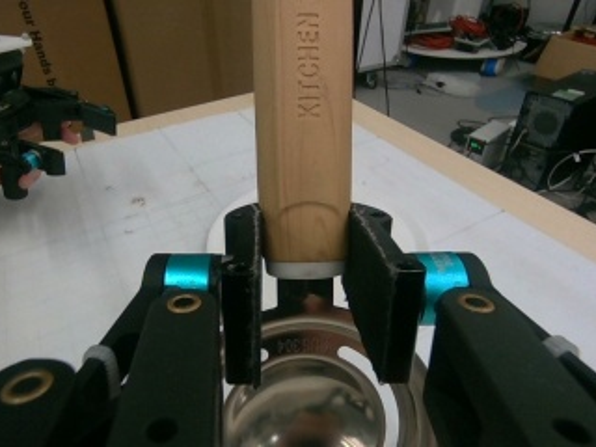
Please compare the spot at pixel x=15, y=427 and the spot at pixel x=483, y=116 and say which is nearer to the camera. spot at pixel x=15, y=427
In this picture, how far from the camera is the spot at pixel x=593, y=179, in cm? Number only. 153
Which is farther away in this picture, the spot at pixel x=278, y=56 or the spot at pixel x=101, y=81? spot at pixel x=101, y=81
How far is the spot at pixel x=159, y=189 away from the spot at pixel x=278, y=56, in cm? Number only. 42
Report the depth value at the spot at pixel x=552, y=75. In cm, please. Number only. 228
